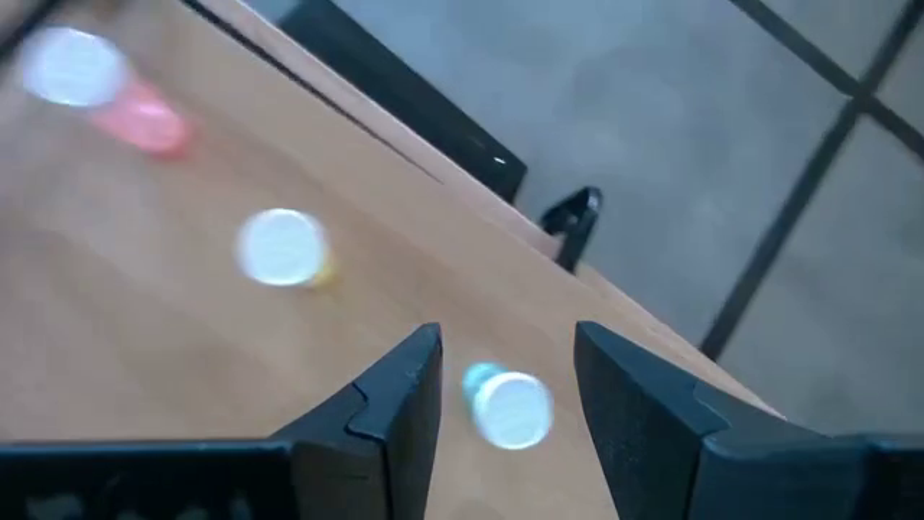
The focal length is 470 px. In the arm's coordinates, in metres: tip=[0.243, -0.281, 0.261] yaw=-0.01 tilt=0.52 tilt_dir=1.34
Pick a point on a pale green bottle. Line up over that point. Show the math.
Pale green bottle: pixel (508, 408)
Going straight down, the gripper lands at: (462, 335)
Offset right in the image: about 0.010 m
Offset up in the image: about -0.025 m
Image right, in the arm's axes = (cos(yaw), sin(yaw)) = (cos(-0.01), sin(-0.01)) = (1.000, -0.010)
Image up, in the arm's axes = (-sin(yaw), cos(yaw)) = (0.010, 1.000)
Move = offset right * image right + offset up * image up = 0.010 * (1.000, -0.010) + (-0.025) * (0.010, 1.000) = (0.010, -0.025) m
New position = tip + move = (0.243, -0.281) + (0.010, -0.025) = (0.253, -0.306) m
Length of the move = sqrt(0.010^2 + (-0.025)^2) = 0.027 m
Lined up before the move (within 0.02 m)? 0.027 >= 0.02, so no
